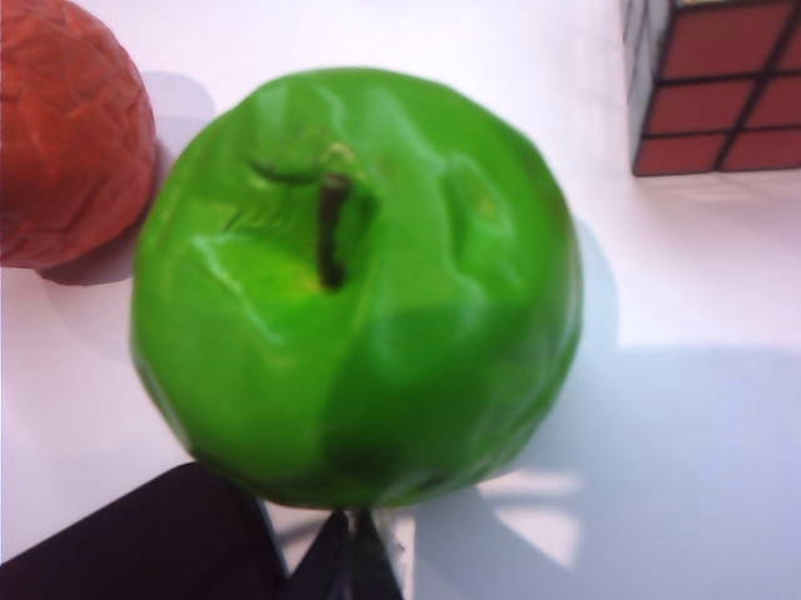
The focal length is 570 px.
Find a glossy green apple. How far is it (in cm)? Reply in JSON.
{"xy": [357, 286], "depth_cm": 7.7}
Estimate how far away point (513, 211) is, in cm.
8.1
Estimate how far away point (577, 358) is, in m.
0.136
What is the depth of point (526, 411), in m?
0.093
